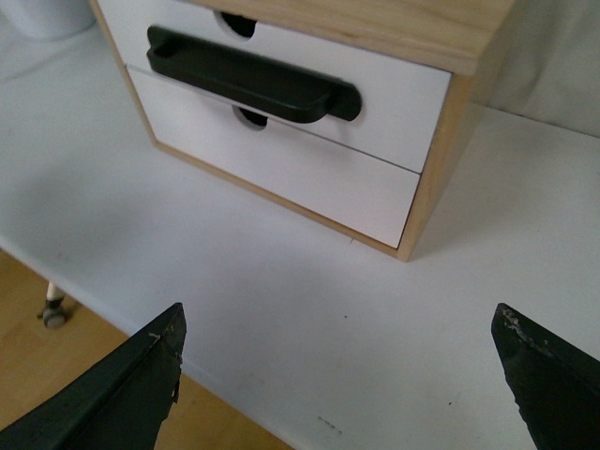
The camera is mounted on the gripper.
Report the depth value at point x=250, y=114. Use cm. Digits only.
34.1
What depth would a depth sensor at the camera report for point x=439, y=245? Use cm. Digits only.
37.6
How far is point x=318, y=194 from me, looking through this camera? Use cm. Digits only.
36.2
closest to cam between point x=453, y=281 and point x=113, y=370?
point x=113, y=370
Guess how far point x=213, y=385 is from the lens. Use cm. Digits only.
30.0
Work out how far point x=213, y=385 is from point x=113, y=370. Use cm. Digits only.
25.1
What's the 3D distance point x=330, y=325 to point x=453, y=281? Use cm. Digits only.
12.5
